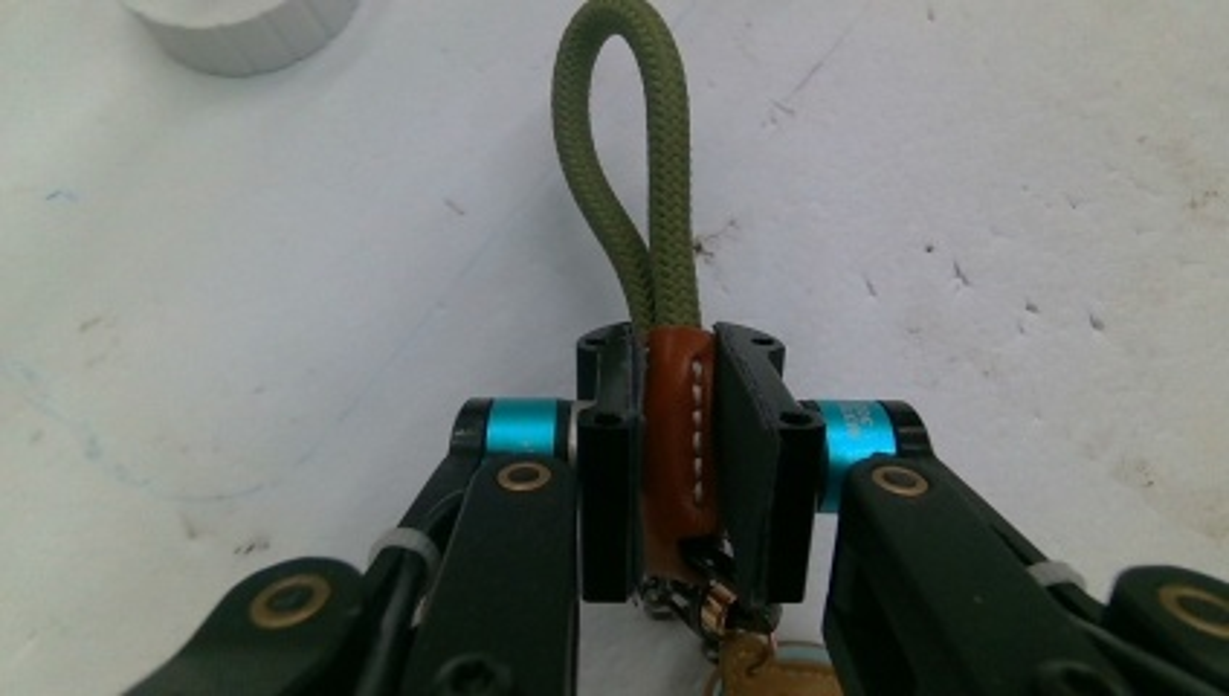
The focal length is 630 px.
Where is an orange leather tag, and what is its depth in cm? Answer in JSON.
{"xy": [679, 465], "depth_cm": 9.0}
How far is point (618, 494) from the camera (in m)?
0.08
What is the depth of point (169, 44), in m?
0.15
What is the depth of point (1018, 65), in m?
0.15
